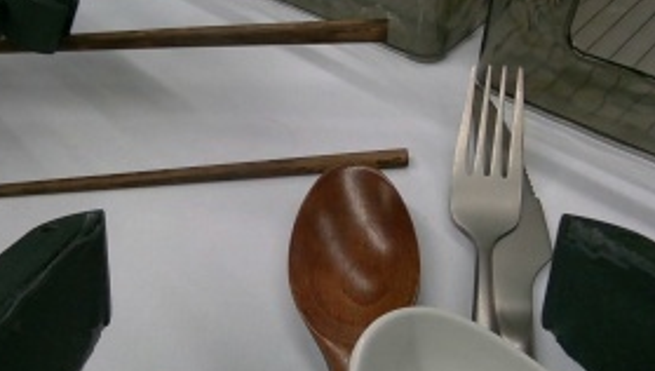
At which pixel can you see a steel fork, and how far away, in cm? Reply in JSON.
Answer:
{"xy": [487, 170], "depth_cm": 19.3}

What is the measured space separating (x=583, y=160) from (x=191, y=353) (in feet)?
0.514

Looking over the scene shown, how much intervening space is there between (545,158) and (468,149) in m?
0.028

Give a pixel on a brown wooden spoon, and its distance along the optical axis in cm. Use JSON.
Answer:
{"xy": [353, 254], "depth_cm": 15.9}

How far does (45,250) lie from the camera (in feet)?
0.218

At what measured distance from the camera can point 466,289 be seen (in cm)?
16.5

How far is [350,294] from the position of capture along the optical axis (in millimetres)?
153

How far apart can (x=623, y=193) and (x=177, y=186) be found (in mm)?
164

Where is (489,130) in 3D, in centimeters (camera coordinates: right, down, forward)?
(6.3, -2.2, 20.9)

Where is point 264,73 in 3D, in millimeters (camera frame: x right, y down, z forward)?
(-31, -54, 248)

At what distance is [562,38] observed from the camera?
0.194 metres

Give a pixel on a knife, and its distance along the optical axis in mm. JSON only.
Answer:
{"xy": [522, 254], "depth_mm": 169}

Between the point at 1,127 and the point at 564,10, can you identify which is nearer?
the point at 564,10

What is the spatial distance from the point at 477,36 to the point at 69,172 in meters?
0.200

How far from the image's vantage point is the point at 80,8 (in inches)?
12.18

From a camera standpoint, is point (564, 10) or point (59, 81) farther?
point (59, 81)

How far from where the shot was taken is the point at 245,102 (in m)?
0.235

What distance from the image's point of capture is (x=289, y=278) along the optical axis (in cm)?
16.0

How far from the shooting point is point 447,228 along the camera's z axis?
181 mm

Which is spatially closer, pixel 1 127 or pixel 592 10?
pixel 1 127
